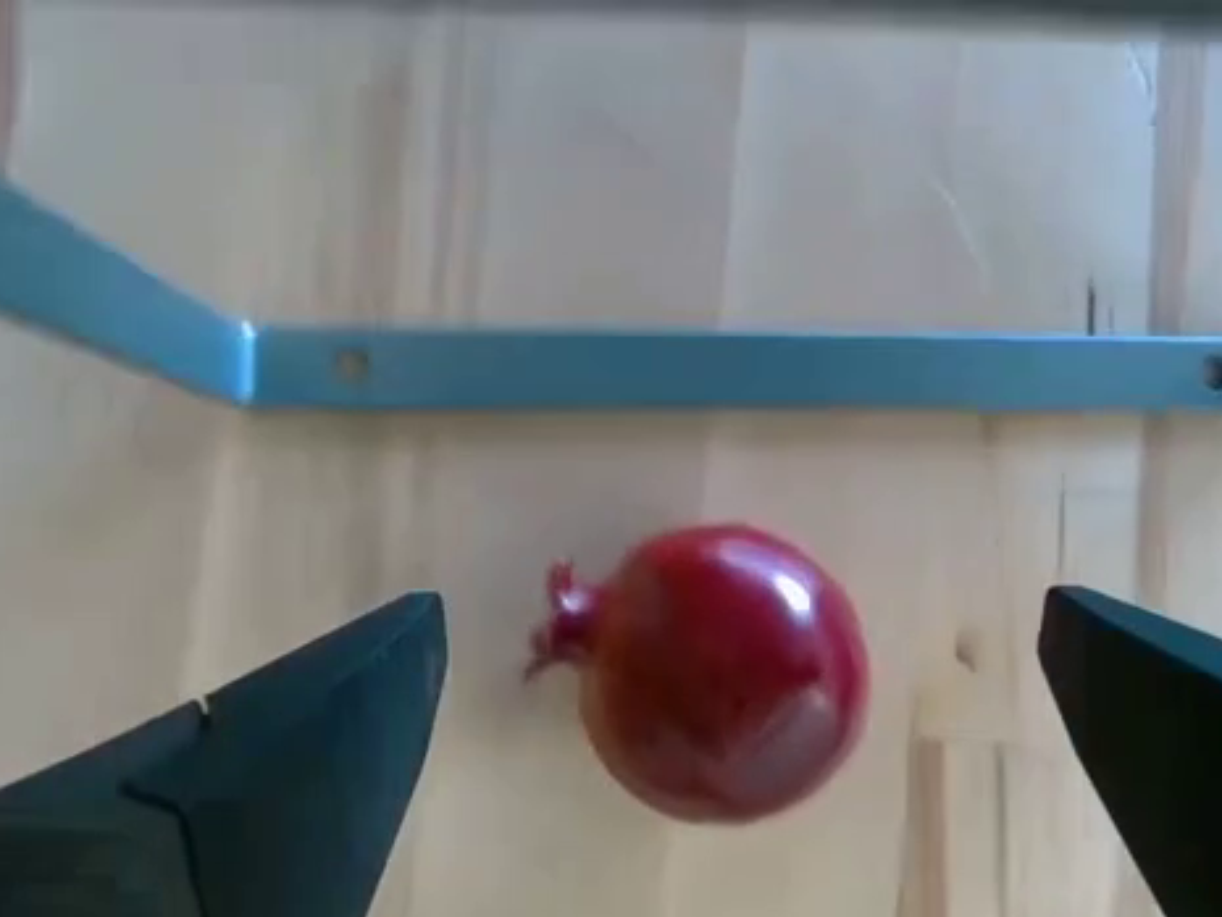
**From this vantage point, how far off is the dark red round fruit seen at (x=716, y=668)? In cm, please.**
In this image, the depth of the dark red round fruit seen at (x=716, y=668) is roughly 12.1 cm.

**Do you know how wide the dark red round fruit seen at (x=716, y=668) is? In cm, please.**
Measured across, the dark red round fruit seen at (x=716, y=668) comes to 4.4 cm.

